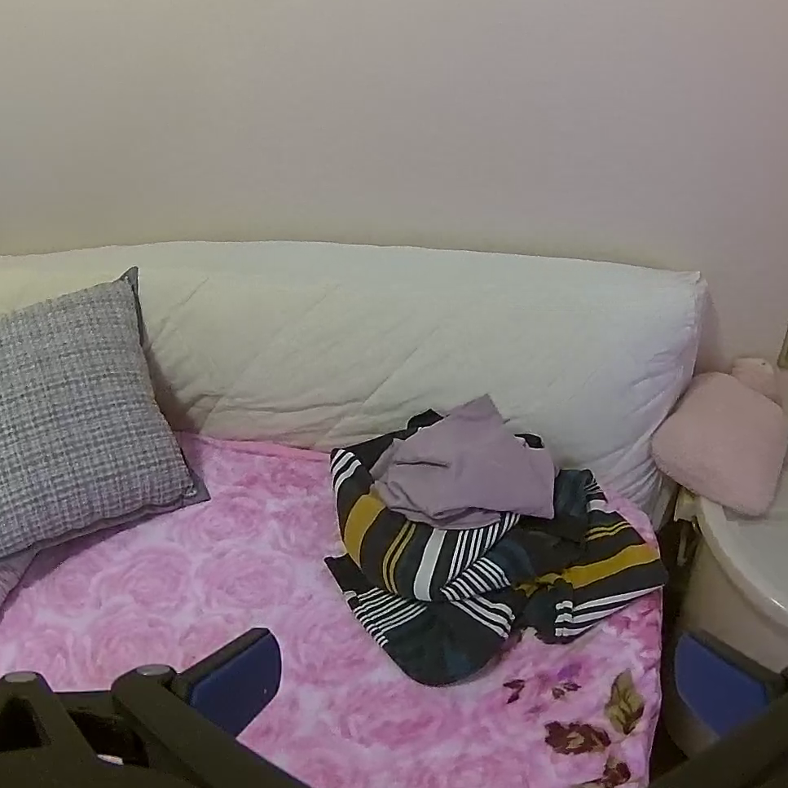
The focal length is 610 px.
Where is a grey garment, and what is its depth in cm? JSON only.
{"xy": [465, 472], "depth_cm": 69.3}
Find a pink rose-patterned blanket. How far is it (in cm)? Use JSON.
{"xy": [552, 722], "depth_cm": 56.4}
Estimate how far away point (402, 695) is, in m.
0.603
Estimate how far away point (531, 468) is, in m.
0.730
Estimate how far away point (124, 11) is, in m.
0.700
